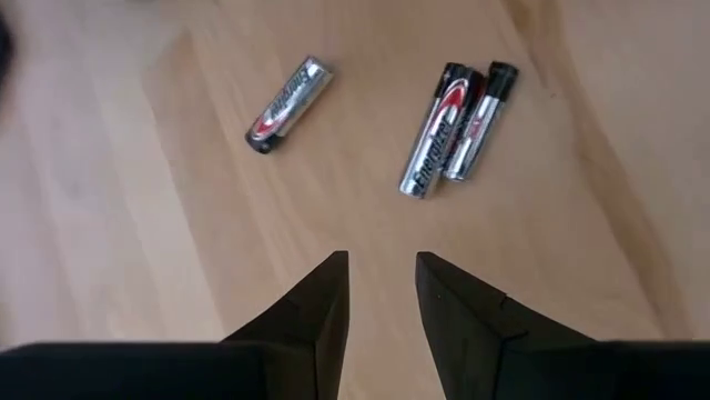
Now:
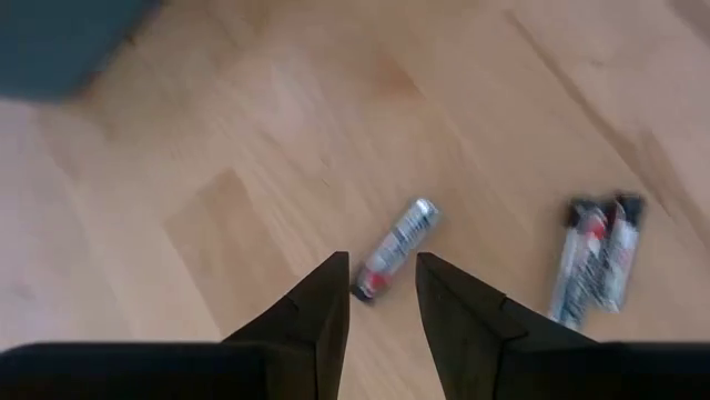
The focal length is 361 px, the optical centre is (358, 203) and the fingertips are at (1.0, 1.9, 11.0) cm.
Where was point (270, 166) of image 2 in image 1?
[213, 27]
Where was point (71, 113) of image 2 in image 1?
out of view
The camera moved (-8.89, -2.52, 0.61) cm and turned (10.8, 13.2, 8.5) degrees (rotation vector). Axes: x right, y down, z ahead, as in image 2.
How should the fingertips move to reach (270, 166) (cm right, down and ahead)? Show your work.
In image 1: (213, 27)
Lens distortion: small
Without the rotation = (213, 27) rotated by (-10.8, -13.2, -8.5) degrees = (97, 118)
Shift in x = 97 - 270 = -173 px
Pixels from centre = 97 - 358 = -261 px
Depth = (focal length · move right - pixels from centre · move ahead) / shift = (361 · (-8.89) - (-261) · 0.61) / (-173) = (-3209.29 - (-159.21)) / (-173) = -3050.08 / (-173) = 17.6 cm
Right of the camera = (x - centre x) · depth / focal length = (270 - 358) · 17.6 / 361 = -4.3 cm
Down from the camera = (y - centre y) · depth / focal length = (166 - 203) · 17.6 / 361 = -1.8 cm
Offset = (right, down, depth) - fingertips = (-4.3, -1.8, 17.6) - (1.0, 1.9, 11.0) = (-5.3, -3.7, 6.6) cm
Would closing now pinch that exact spot? no
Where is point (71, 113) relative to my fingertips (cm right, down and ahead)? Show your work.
In image 1: out of view, so can't triangulate
Depth by eye ≈ 20.8 cm
Right of the camera ≈ -16.8 cm
Down from the camera ≈ -5.2 cm
Offset = (right, down, depth) - fingertips = (-16.8, -5.2, 20.8) - (1.0, 1.9, 11.0) = (-17.8, -7.1, 9.8) cm
Would closing now pinch that exact spot? no
